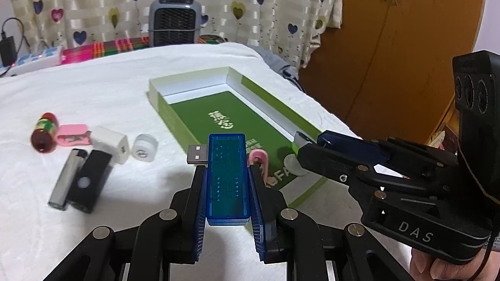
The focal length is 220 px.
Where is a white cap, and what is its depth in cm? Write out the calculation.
Location: (145, 146)
Opposite edges: (133, 143), (157, 152)
Size in the image = √((157 − 133)² + (152 − 143)²) = 26 px
Physical size ≈ 2.7 cm
Distance from the camera = focal length × physical size ÷ size in the image = 220 × 2.7 ÷ 26 = 22.8 cm
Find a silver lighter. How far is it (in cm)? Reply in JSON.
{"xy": [66, 181], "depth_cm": 17.3}
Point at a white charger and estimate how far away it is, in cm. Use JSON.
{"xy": [110, 144], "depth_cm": 20.2}
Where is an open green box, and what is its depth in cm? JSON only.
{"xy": [190, 81], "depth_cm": 34.0}
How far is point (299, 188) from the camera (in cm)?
22.6
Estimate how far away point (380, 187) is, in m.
0.09
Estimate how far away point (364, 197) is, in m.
0.09
